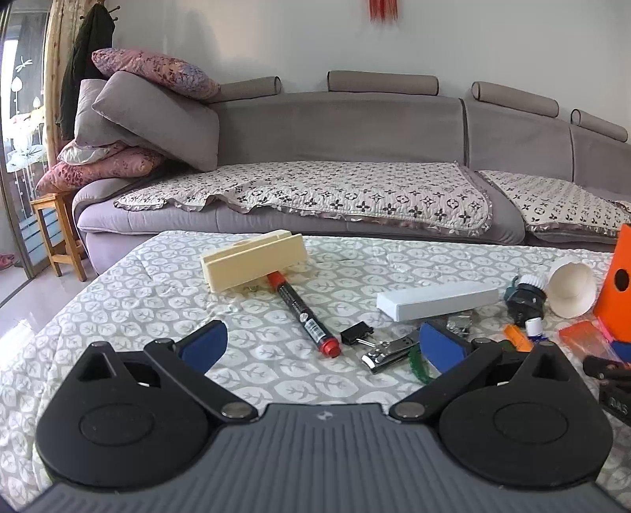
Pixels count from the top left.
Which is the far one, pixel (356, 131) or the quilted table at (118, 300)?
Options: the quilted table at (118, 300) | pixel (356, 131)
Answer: pixel (356, 131)
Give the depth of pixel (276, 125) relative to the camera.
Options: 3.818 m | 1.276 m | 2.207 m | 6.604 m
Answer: 1.276 m
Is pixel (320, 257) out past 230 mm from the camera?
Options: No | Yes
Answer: Yes
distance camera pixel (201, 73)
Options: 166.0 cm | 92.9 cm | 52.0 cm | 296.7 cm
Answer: 92.9 cm
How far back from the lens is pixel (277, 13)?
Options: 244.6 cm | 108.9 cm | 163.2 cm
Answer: 108.9 cm
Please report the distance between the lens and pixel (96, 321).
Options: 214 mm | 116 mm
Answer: 214 mm
